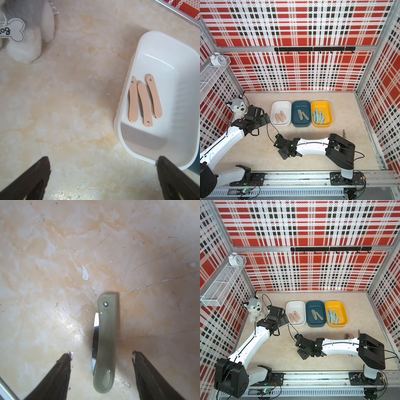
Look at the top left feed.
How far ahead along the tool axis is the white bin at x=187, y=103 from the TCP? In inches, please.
6.4 inches

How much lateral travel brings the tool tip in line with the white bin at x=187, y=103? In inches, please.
7.7 inches to the right

